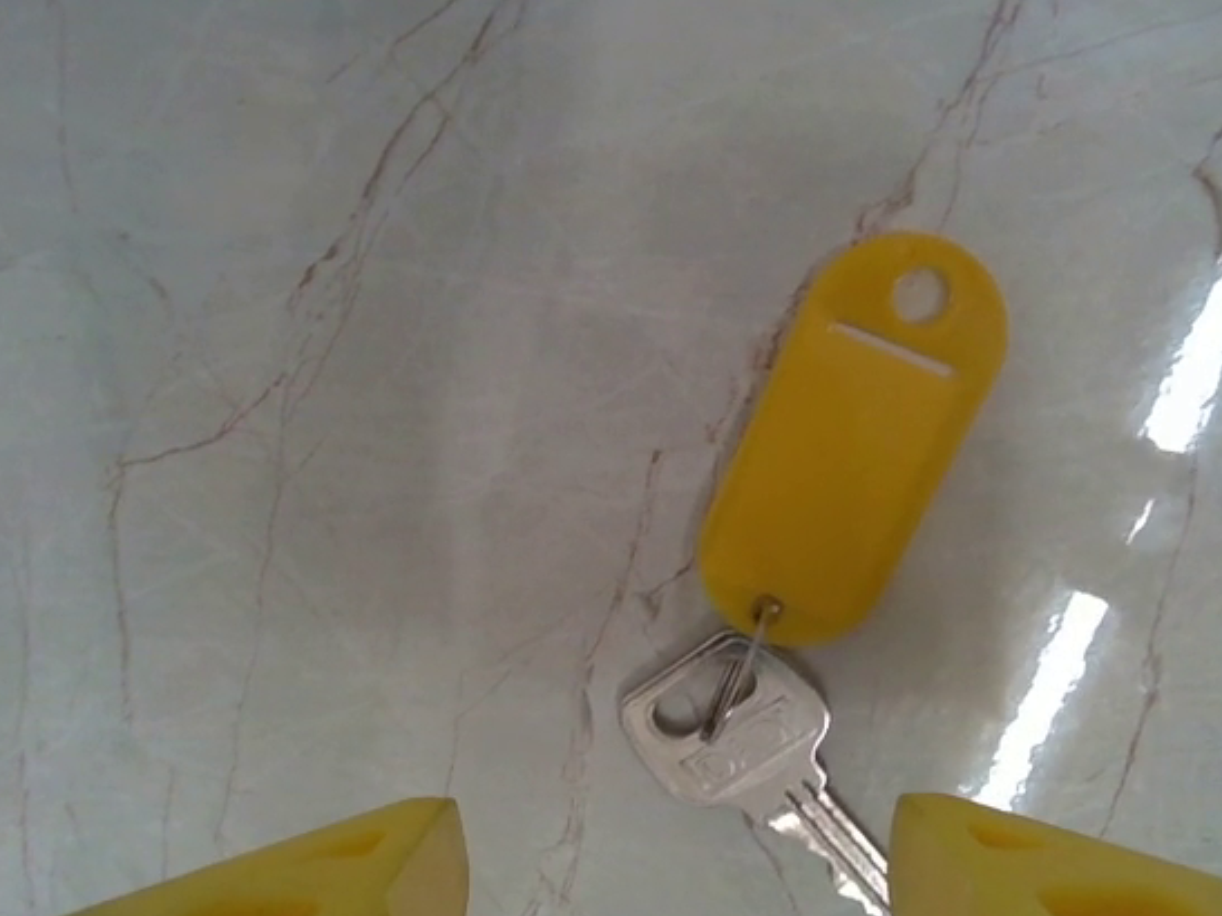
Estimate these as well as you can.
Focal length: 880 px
Considering only the image's vertical axis, the way the small key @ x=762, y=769 lies from the yellow tag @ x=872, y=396 is down.
For the yellow tag to be centred across the width of the image, it must move to the left.
